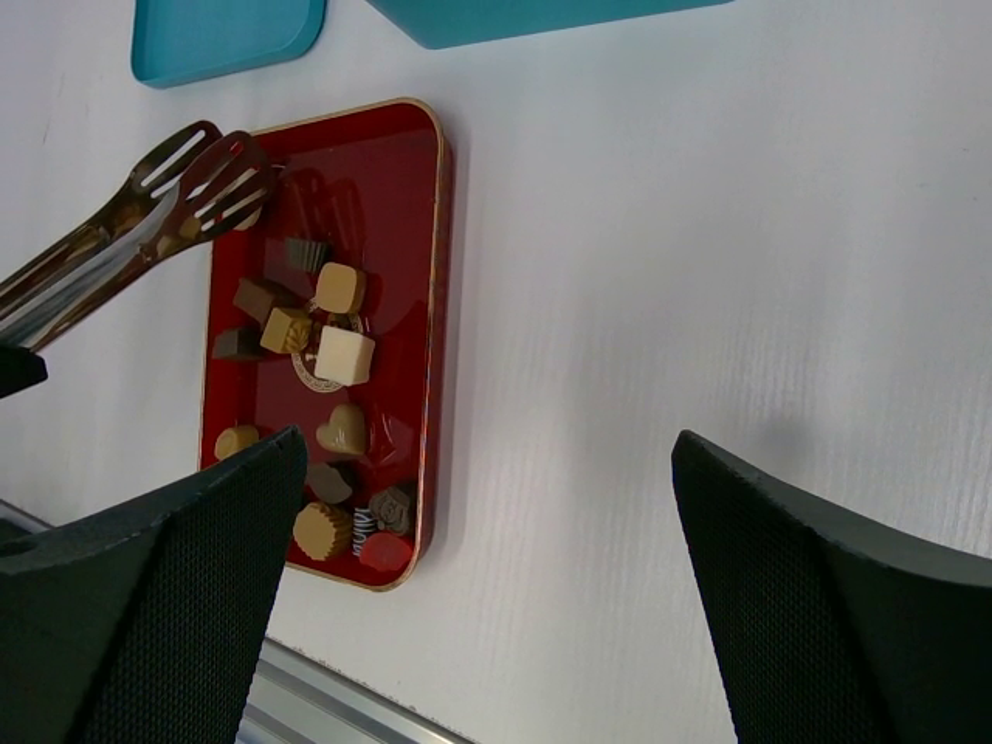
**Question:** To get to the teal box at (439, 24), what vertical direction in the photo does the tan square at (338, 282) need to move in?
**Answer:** up

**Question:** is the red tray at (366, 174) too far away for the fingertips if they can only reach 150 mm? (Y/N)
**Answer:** Y.

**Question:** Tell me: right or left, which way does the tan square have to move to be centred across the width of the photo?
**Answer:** right

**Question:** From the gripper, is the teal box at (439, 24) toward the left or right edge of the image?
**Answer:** left

